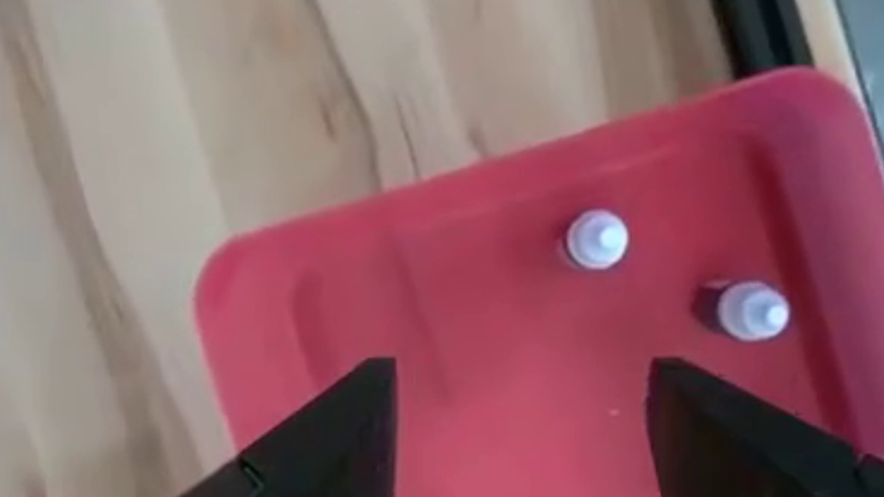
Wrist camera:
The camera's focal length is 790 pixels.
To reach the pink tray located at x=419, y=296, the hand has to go left.
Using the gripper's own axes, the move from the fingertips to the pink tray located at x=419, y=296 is 0.027 m to the left, 0.050 m down and 0.156 m forward.
